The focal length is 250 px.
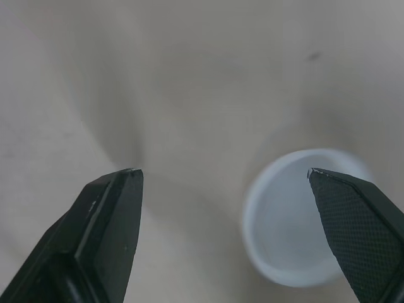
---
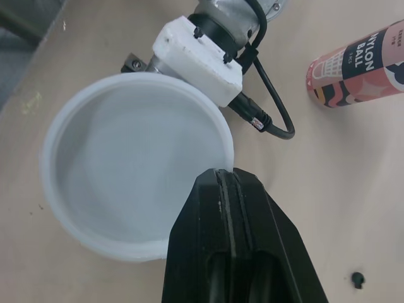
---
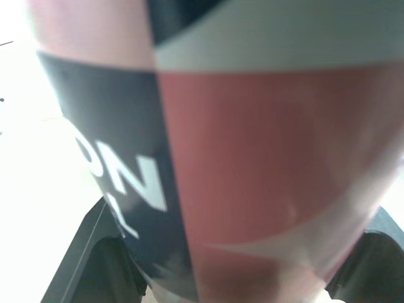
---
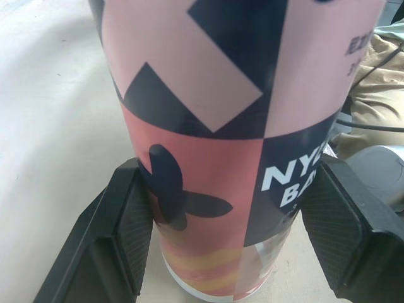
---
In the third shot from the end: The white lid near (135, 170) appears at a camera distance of 4.2 in.
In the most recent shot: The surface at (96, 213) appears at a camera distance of 2.5 in.
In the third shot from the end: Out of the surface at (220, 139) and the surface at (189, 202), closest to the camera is the surface at (189, 202).
